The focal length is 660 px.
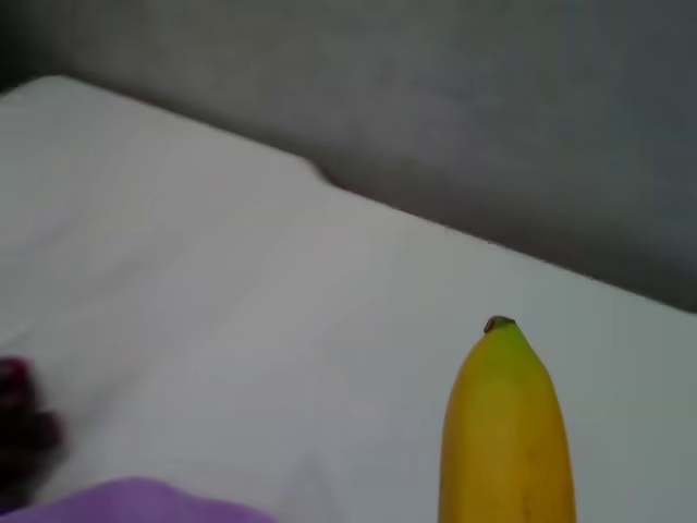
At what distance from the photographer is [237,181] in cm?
61.8

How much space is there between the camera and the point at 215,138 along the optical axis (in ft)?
2.228

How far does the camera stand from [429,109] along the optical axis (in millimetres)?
560

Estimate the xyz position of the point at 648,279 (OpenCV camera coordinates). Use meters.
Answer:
(0.231, 0.013, 0.526)

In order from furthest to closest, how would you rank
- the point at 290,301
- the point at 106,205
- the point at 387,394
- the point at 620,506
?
the point at 106,205 → the point at 290,301 → the point at 387,394 → the point at 620,506

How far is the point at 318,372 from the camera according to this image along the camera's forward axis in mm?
436

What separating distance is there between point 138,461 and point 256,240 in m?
0.216

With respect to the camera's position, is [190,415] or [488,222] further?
[488,222]

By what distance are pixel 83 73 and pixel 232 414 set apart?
0.627 metres

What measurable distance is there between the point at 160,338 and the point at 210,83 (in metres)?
0.354

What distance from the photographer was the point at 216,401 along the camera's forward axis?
0.419 metres

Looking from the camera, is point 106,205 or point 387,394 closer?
point 387,394

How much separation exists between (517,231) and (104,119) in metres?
0.454

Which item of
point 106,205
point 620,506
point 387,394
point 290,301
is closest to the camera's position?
point 620,506

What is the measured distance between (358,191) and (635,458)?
0.384 meters

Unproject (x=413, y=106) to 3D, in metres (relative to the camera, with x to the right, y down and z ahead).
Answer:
(0.049, -0.135, 0.570)

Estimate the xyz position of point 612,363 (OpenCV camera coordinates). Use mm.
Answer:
(169, 66, 439)

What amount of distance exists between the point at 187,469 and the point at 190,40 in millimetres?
476

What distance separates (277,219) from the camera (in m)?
0.571

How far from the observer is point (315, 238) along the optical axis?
55.1 cm

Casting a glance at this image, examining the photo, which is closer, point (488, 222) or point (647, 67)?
point (647, 67)

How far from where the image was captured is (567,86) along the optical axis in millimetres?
467

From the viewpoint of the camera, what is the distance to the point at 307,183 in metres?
0.613
